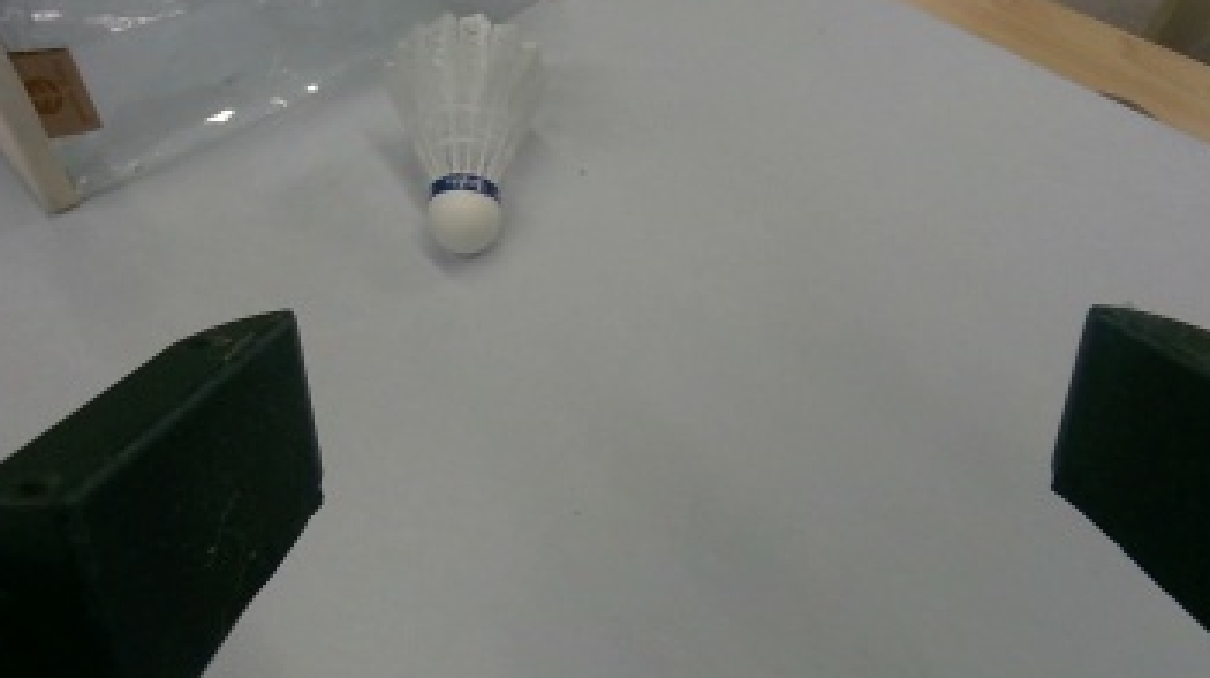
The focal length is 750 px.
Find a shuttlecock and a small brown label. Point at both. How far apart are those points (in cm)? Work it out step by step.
Shuttlecock: at (471, 112), depth ~ 26.9 cm
Small brown label: at (50, 98), depth ~ 26.7 cm
Gap in the image plane ~ 15.1 cm
Depth gap = 26.9 - 26.7 = 0.2 cm
Distance = sqrt(gap in the image plane**2 + depth gap**2) = sqrt(15.1**2 + 0.2**2) = 15.1 cm
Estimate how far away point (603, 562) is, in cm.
21.2
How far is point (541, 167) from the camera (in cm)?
30.7
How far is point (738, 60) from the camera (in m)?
0.352
